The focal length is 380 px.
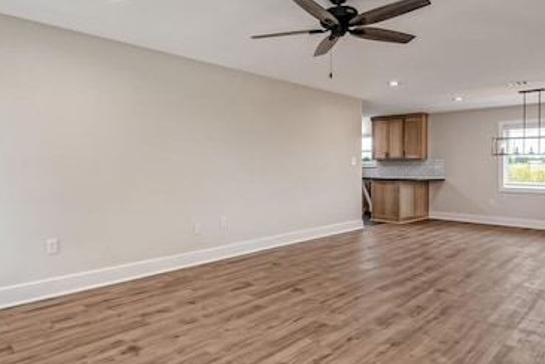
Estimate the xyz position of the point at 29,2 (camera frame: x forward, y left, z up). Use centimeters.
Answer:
(272, 186, 136)

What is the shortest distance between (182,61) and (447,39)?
2704mm

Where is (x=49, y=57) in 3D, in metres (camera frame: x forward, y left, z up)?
(3.17, 1.97, 1.10)

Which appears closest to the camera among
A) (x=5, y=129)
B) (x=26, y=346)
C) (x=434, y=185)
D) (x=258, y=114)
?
(x=26, y=346)

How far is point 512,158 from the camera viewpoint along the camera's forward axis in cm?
778

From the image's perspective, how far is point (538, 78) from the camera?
5345 millimetres

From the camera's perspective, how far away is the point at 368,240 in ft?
19.5

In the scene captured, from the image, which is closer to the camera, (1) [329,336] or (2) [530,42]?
(1) [329,336]

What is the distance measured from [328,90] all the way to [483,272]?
3.35m

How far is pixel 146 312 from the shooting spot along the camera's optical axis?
2.92m

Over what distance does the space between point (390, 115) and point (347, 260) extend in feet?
16.0

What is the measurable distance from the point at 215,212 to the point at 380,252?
2.26 metres

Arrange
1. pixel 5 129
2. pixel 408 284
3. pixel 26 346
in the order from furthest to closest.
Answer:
pixel 408 284
pixel 5 129
pixel 26 346

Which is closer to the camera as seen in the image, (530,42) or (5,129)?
(5,129)

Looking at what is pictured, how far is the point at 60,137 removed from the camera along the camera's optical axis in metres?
3.23

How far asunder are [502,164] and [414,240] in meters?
3.17

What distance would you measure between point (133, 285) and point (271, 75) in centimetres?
316

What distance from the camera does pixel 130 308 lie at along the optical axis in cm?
300

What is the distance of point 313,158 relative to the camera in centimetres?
603

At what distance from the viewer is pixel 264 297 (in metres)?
3.32

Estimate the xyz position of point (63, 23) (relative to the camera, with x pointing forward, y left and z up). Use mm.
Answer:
(3131, 1826, 1374)

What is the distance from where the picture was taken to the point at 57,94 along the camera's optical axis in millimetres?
3218

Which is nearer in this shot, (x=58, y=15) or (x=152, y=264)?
(x=58, y=15)
